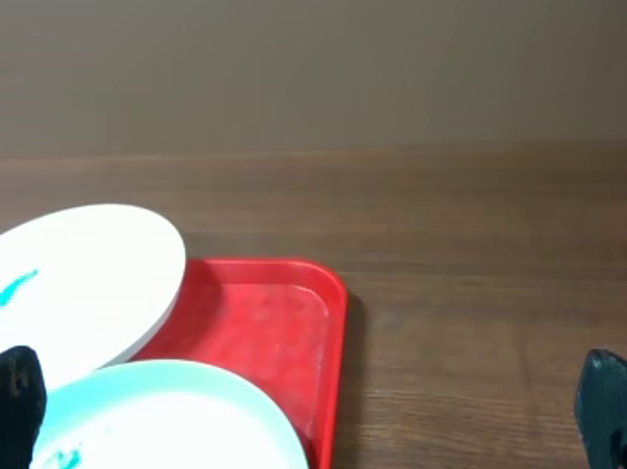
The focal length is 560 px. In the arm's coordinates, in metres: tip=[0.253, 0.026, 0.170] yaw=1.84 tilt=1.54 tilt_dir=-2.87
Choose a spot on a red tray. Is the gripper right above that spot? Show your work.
Red tray: at (280, 312)
Going straight down, the gripper lands: below the picture
Error right in the picture ≈ -0.039 m
Error up in the picture ≈ 0.231 m
Picture right, in the arm's axes = (cos(yaw), sin(yaw)) = (cos(1.84), sin(1.84)) = (-0.266, 0.964)
Picture up, in the arm's axes = (-sin(yaw), cos(yaw)) = (-0.964, -0.266)
Move = error right · picture right + error up · picture up = -0.039 · (-0.266, 0.964) + 0.231 · (-0.964, -0.266) = (-0.212, -0.099) m
Target = tip + move = (0.253, 0.026) + (-0.212, -0.099) = (0.041, -0.073) m
Length of the move = √((-0.212)² + (-0.099)²) = 0.234 m
Lined up (within 0.02 m)? 0.234 ≥ 0.02, so no
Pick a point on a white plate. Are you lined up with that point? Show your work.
White plate: at (48, 290)
Going straight down, the gripper lands: below the picture
Error right in the picture ≈ -0.213 m
Error up in the picture ≈ 0.260 m
Picture right, in the arm's axes = (cos(yaw), sin(yaw)) = (cos(1.84), sin(1.84)) = (-0.266, 0.964)
Picture up, in the arm's axes = (-sin(yaw), cos(yaw)) = (-0.964, -0.266)
Move = error right · picture right + error up · picture up = -0.213 · (-0.266, 0.964) + 0.260 · (-0.964, -0.266) = (-0.194, -0.274) m
Target = tip + move = (0.253, 0.026) + (-0.194, -0.274) = (0.059, -0.248) m
Length of the move = √((-0.194)² + (-0.274)²) = 0.336 m
Lined up (within 0.02 m)? 0.336 ≥ 0.02, so no
